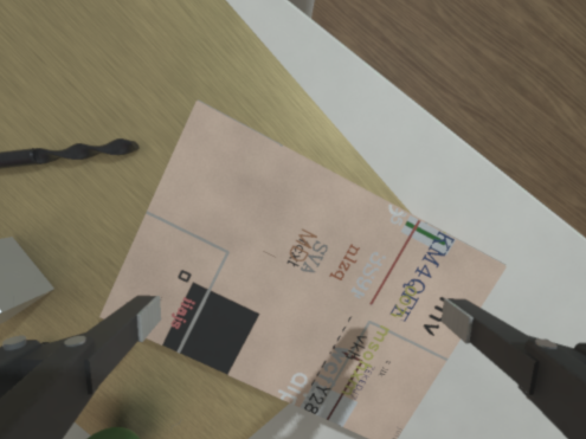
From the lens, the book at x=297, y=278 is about 16.5 centimeters away.
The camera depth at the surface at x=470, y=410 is 19.1 centimeters.
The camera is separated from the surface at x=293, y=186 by 15.9 centimeters.
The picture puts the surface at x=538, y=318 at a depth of 18.6 centimeters.
